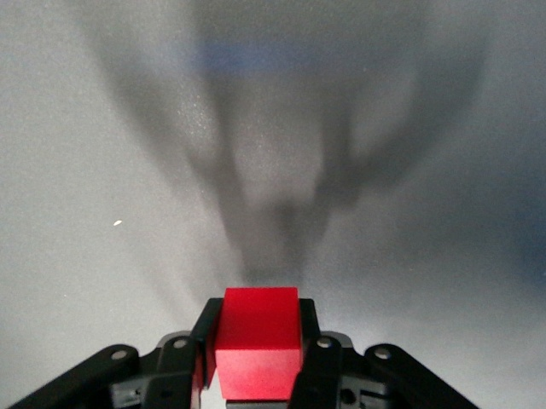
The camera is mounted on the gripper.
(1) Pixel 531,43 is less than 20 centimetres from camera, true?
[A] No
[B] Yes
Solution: [B] Yes
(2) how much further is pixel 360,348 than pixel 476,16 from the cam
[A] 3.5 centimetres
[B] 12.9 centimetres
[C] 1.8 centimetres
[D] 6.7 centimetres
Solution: [B] 12.9 centimetres
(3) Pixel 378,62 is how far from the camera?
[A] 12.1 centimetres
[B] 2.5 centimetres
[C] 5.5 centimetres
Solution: [A] 12.1 centimetres
